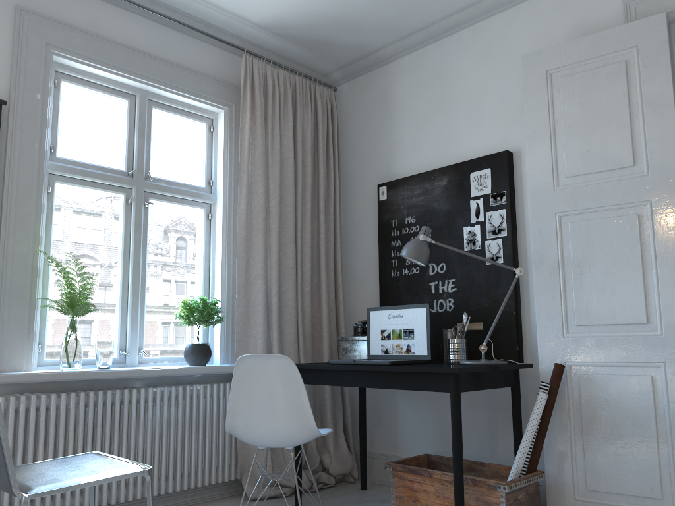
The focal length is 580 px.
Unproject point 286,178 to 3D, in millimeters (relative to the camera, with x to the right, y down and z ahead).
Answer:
(-323, -541, 3699)

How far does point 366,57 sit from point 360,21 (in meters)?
0.43

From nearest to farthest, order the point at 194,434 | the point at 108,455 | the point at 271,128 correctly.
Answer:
the point at 108,455, the point at 194,434, the point at 271,128

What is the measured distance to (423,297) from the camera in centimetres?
350

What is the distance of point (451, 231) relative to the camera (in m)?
3.40

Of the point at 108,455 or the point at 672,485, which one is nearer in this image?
the point at 108,455

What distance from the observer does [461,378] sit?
2.55 metres

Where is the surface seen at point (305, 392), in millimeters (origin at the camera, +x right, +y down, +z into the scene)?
(-140, 565, 2566)

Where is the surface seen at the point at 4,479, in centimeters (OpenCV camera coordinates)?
(-97, 63, 170)

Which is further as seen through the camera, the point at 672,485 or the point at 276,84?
the point at 276,84

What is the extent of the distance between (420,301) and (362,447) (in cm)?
95

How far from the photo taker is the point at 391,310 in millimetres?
3247

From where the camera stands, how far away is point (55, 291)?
299 centimetres

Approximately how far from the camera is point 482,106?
3.40 meters

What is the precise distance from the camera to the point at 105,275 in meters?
3.18

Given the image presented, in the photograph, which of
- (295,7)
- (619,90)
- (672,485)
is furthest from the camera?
(295,7)

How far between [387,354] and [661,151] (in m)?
1.66

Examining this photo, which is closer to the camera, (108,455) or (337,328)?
(108,455)

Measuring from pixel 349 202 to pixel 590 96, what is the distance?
1.76m

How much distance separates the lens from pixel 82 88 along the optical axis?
320 centimetres

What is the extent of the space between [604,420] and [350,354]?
1409 mm

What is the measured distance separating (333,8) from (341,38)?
34 centimetres

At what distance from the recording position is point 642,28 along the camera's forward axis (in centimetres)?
271
